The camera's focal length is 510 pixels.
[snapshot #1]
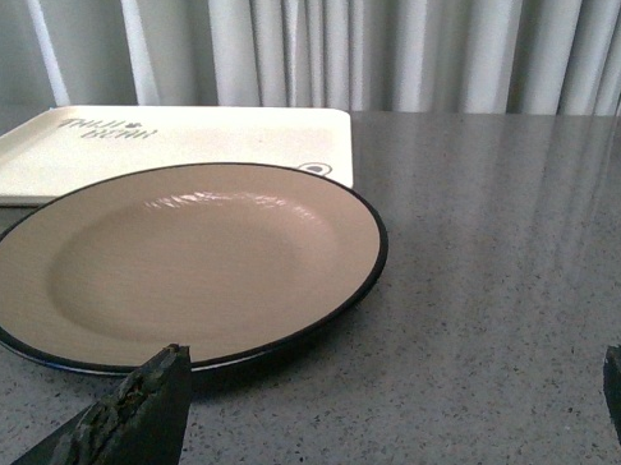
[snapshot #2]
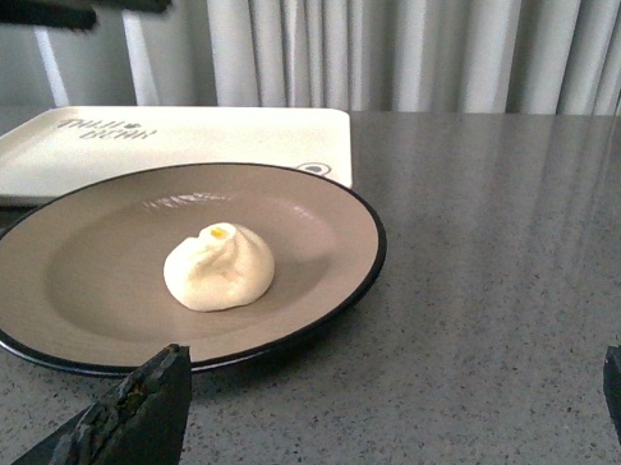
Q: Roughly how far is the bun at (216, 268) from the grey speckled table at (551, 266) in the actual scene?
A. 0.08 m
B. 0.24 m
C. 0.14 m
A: B. 0.24 m
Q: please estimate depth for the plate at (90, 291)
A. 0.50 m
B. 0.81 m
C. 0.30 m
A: C. 0.30 m
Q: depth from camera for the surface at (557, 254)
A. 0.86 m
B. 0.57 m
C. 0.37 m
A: C. 0.37 m
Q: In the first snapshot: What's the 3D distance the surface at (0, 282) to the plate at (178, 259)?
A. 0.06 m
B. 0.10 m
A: B. 0.10 m
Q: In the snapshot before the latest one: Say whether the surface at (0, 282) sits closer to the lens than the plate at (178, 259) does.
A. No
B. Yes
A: B. Yes
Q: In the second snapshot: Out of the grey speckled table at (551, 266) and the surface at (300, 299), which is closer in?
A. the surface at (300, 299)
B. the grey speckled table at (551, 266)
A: A. the surface at (300, 299)
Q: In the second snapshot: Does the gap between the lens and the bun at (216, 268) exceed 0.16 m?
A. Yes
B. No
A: A. Yes
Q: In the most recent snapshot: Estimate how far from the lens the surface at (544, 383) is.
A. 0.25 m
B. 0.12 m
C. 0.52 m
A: A. 0.25 m
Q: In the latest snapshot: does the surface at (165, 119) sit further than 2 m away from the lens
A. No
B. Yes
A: A. No
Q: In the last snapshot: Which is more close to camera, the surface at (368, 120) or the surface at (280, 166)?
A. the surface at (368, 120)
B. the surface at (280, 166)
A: B. the surface at (280, 166)
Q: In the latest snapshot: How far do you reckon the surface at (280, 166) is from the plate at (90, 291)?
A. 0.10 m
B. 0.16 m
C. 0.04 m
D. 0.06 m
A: B. 0.16 m
